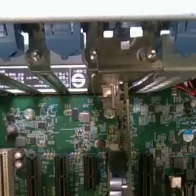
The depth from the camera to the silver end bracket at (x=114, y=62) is 4 in.
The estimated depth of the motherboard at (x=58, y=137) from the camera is 8 in.
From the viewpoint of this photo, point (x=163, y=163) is 8 in away.
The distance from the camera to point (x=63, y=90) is 8 in.
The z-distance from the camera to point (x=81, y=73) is 9 in.
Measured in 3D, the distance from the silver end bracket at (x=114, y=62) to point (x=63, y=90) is 4 in.
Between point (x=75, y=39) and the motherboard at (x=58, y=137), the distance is 5 in.
